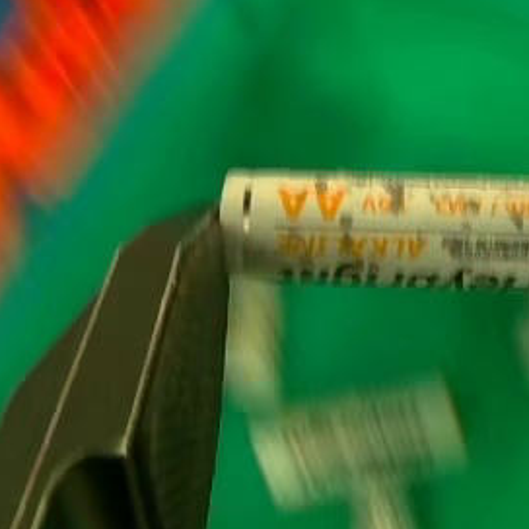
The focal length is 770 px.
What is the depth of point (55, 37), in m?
0.20
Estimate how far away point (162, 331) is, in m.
0.07
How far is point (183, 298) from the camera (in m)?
0.07
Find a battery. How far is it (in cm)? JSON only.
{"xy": [333, 230], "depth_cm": 9.3}
